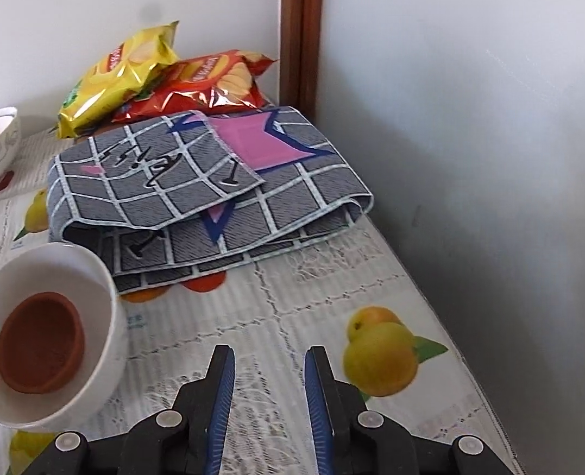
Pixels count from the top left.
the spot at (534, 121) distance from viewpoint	0.223 m
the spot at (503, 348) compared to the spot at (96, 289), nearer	The spot at (96, 289)
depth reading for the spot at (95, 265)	0.173 m
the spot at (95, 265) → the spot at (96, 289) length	0.016 m
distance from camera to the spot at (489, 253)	0.314 m
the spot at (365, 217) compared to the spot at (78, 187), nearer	The spot at (78, 187)
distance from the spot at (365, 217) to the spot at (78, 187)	0.243 m
